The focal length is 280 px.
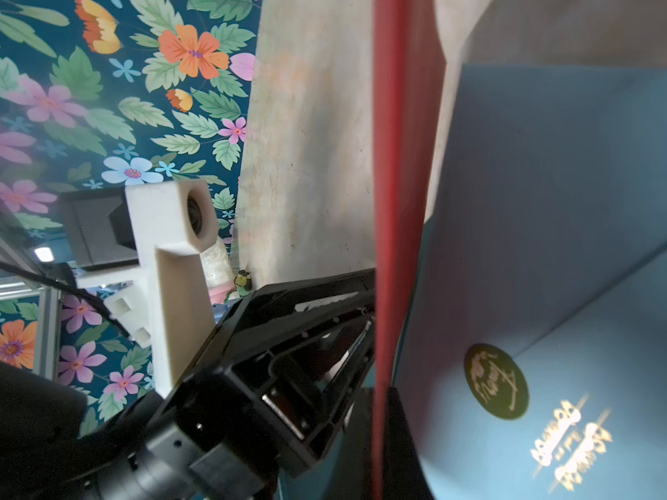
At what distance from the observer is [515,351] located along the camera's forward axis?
10.3 cm

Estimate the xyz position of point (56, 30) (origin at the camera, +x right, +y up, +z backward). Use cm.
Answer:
(-34.0, 25.5, -38.9)

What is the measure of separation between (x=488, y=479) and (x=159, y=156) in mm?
668

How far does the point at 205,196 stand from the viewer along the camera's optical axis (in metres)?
0.13

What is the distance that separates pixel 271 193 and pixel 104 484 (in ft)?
1.13

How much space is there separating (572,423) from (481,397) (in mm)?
36

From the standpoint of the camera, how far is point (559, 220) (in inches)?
3.31

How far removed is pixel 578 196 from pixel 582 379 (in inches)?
2.22

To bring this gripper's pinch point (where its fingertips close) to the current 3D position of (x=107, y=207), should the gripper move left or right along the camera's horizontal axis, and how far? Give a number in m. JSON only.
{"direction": "left", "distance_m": 0.092}

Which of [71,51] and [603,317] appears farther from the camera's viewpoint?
[71,51]

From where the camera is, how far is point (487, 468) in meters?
0.12

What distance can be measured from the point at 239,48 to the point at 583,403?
0.54 metres

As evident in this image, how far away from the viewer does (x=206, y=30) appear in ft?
1.35

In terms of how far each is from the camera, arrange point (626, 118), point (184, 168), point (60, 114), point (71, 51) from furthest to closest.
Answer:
point (184, 168), point (60, 114), point (71, 51), point (626, 118)

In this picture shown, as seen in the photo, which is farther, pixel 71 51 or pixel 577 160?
pixel 71 51

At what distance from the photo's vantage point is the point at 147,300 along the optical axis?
126 millimetres

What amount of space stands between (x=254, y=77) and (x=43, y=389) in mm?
429

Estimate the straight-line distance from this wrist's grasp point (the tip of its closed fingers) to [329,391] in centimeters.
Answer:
5.3

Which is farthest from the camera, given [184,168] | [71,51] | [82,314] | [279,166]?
[82,314]

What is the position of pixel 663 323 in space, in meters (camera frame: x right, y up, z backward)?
(0.089, -0.019, -0.065)

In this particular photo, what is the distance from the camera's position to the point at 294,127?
0.31m

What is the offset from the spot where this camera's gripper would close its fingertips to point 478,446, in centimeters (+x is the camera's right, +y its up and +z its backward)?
(5.5, -3.6, -2.9)

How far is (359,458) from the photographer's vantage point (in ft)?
0.23

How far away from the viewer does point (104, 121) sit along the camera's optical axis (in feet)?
1.64

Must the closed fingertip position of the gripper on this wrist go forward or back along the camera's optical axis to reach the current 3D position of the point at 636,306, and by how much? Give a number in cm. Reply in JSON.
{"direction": "back", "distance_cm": 2.6}

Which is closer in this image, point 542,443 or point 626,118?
point 626,118

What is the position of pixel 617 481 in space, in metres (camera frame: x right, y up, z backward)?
(0.089, -0.068, -0.078)
